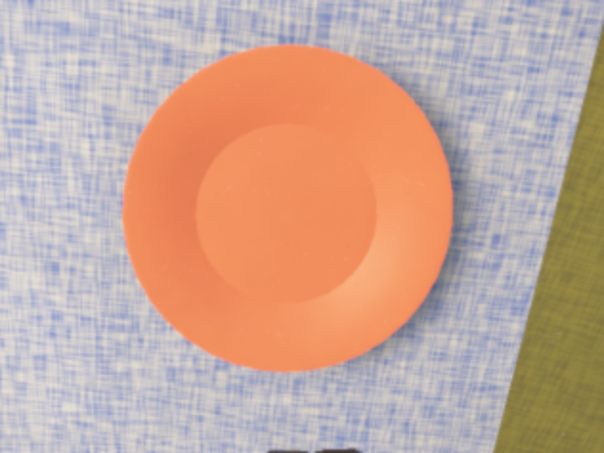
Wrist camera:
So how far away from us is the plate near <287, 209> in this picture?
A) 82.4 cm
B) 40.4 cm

B) 40.4 cm

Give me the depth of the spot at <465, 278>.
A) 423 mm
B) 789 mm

A) 423 mm

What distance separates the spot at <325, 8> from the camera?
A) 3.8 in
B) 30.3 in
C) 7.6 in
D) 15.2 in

D) 15.2 in

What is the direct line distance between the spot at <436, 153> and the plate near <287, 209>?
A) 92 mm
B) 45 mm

A) 92 mm

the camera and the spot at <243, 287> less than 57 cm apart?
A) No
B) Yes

B) Yes

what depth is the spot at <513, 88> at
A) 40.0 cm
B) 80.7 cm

A) 40.0 cm

